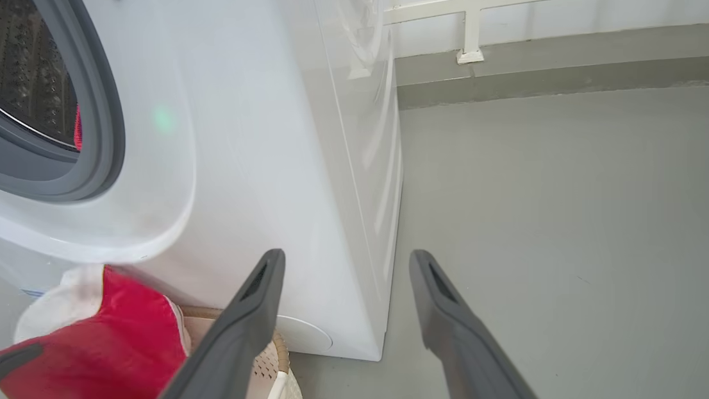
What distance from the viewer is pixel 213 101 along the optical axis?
184 millimetres

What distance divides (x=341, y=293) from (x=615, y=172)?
2.110ft

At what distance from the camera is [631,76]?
0.847m

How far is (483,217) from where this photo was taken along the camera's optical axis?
0.610 m

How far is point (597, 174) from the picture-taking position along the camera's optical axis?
25.45 inches

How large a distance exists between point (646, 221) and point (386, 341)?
48.5cm

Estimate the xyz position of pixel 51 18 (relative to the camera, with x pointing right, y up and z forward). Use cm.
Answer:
(-18.1, 10.9, 18.2)

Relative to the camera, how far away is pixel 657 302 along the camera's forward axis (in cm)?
42.9

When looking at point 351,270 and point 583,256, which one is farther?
point 583,256

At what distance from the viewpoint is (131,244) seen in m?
0.329

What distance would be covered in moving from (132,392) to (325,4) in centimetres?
37.5

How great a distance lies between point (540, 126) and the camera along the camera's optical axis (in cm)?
81.3

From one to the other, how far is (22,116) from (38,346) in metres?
0.313

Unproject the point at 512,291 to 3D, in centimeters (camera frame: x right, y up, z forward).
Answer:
(24.1, -14.1, 47.9)

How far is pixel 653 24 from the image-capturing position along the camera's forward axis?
39.21 inches

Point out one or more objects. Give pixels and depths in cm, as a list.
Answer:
- low ledge (517, 56): 98.3 cm

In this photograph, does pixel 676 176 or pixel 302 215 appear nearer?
pixel 302 215

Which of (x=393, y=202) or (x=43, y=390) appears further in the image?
(x=393, y=202)
